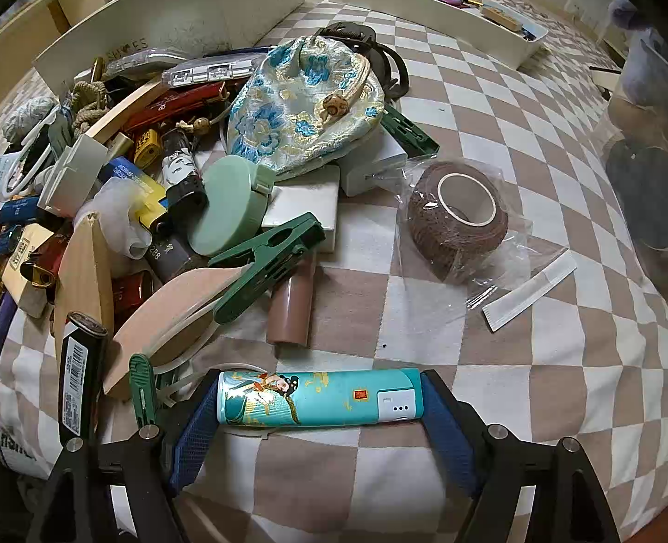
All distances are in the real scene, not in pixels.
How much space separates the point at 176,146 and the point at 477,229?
0.161 meters

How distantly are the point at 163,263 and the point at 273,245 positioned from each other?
0.051 metres

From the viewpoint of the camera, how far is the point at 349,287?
0.123 m

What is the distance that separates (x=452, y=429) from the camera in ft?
0.249

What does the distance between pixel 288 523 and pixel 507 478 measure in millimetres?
84

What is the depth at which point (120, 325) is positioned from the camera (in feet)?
0.342

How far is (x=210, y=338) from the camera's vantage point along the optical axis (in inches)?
4.38

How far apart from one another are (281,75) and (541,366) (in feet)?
0.632

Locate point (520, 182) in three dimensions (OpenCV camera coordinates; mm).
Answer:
(117, -58, 146)

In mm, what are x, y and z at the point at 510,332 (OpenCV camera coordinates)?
(80, 26, 110)

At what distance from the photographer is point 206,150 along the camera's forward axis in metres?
0.151

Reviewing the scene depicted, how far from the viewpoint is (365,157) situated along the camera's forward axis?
0.130m

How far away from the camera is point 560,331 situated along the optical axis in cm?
11.0

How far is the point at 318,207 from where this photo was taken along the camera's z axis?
120 mm

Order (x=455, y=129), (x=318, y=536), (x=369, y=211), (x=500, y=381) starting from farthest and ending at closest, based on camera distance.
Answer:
(x=455, y=129) → (x=369, y=211) → (x=500, y=381) → (x=318, y=536)

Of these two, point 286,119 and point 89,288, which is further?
point 286,119

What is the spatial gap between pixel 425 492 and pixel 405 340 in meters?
0.066

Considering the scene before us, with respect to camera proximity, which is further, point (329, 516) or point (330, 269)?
point (330, 269)

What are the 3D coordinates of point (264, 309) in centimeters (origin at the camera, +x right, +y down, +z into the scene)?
(-2.9, 1.6, 11.7)

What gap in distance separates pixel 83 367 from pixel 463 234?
162mm

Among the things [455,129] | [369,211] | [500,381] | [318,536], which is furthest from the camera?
[455,129]

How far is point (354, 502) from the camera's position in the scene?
8.3 cm
